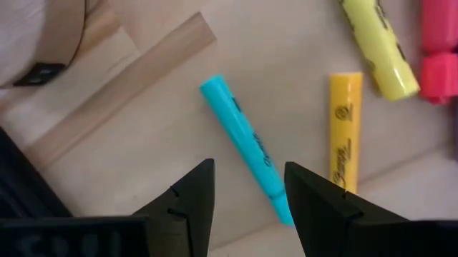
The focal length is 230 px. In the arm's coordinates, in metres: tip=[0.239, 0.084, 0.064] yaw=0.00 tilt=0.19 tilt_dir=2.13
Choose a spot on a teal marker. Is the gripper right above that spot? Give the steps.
Teal marker: at (243, 149)
Spot straight below the gripper: (253, 145)
Offset right in the picture ~ -0.007 m
Offset up in the picture ~ -0.002 m
Picture right, in the arm's axes = (cos(yaw), sin(yaw)) = (cos(0.00), sin(0.00)) = (1.000, 0.000)
Picture up, in the arm's axes = (-sin(yaw), cos(yaw)) = (0.000, 1.000)
Move = offset right * picture right + offset up * picture up = -0.007 * (1.000, 0.000) + (-0.002) * (0.000, 1.000) = (-0.007, -0.002) m
Goal = tip + move = (0.239, 0.084) + (-0.007, -0.002) = (0.232, 0.082) m
Distance to move = sqrt((-0.007)**2 + (-0.002)**2) = 0.007 m
Lined up (within 0.02 m)? 0.007 < 0.02, so yes
